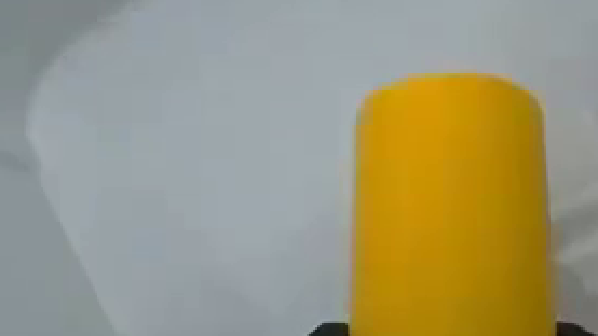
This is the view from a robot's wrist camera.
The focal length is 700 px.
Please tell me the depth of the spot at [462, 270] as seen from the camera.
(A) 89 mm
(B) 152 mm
A
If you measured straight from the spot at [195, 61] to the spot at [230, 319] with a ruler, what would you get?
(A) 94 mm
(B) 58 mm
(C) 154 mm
B
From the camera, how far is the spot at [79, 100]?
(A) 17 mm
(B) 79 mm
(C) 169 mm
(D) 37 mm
C
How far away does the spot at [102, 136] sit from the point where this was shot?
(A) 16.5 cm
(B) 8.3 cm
A
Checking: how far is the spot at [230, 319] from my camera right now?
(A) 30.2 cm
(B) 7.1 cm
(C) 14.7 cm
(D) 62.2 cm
C
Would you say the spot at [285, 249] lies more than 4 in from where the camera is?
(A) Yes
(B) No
A
